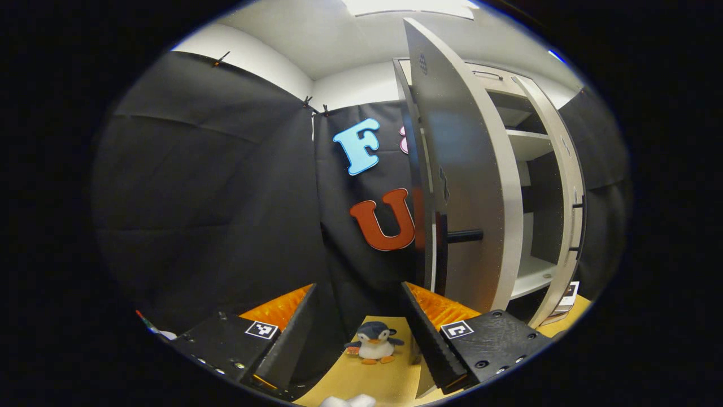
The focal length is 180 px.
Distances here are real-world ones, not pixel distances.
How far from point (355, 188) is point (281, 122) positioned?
21.36 inches

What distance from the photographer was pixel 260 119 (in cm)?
60.0

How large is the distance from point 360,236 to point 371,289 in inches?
14.13

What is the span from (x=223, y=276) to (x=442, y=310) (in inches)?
26.81

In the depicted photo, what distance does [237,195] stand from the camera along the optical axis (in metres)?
0.544

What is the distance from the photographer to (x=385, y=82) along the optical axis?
1.227 m

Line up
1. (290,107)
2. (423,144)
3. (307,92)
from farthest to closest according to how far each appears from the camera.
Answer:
(307,92) > (290,107) > (423,144)

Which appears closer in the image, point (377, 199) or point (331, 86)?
point (377, 199)

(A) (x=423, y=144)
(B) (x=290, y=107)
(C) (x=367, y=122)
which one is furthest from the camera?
(C) (x=367, y=122)

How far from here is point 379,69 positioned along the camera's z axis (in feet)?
4.089

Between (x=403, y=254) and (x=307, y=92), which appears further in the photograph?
(x=307, y=92)

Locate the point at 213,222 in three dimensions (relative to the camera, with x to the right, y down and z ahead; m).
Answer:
(-0.508, 0.058, 0.451)

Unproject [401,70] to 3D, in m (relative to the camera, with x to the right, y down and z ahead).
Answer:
(0.093, -0.391, 0.330)

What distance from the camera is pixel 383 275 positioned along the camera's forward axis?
927 millimetres

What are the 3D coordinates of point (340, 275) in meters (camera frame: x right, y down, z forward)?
(-0.138, 0.440, 0.965)

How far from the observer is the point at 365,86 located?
4.170ft

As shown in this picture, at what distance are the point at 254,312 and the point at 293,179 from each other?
805 millimetres

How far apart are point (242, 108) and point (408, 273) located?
3.912 ft

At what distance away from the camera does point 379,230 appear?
0.931 metres

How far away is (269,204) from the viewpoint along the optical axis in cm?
67.1

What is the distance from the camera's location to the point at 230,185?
1.697 feet

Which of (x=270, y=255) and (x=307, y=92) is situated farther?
(x=307, y=92)

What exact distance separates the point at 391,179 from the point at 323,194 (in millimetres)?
372
